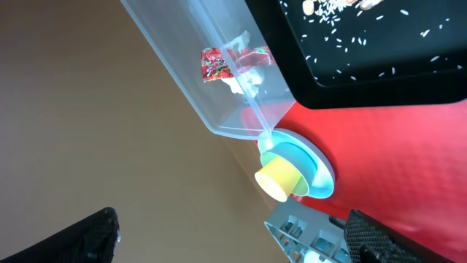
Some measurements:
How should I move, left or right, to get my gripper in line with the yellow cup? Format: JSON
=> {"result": "right"}
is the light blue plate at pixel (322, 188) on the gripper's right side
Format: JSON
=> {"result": true}
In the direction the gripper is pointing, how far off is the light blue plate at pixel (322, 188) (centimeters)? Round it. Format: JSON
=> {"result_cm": 31}
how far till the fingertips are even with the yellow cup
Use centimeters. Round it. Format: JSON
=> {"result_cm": 29}
